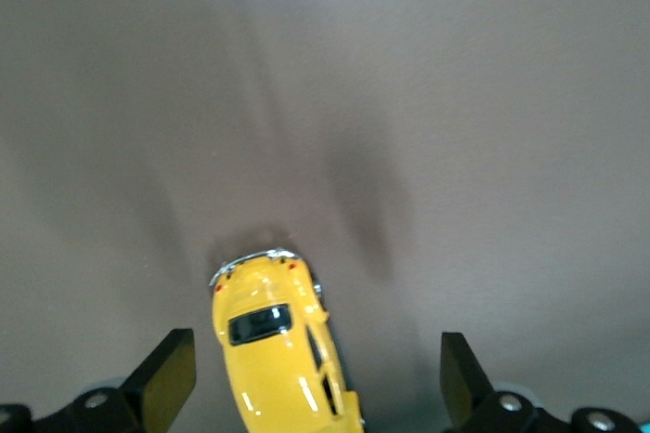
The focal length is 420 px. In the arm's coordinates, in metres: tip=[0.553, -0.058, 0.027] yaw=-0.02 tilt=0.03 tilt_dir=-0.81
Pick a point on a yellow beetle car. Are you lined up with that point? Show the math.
Yellow beetle car: at (295, 401)
Where the gripper would land: (322, 332)
Gap right in the picture ~ -0.011 m
Gap up in the picture ~ -0.022 m
Picture right, in the arm's axes = (cos(yaw), sin(yaw)) = (cos(-0.02), sin(-0.02)) = (1.000, -0.020)
Picture up, in the arm's axes = (-sin(yaw), cos(yaw)) = (0.020, 1.000)
Move = gap right * picture right + gap up * picture up = -0.011 * (1.000, -0.020) + (-0.022) * (0.020, 1.000) = (-0.011, -0.022) m
Target = tip + move = (0.553, -0.058) + (-0.011, -0.022) = (0.542, -0.080) m
Length of the move = sqrt((-0.011)**2 + (-0.022)**2) = 0.025 m
Lined up (within 0.02 m)? 0.025 >= 0.02, so no
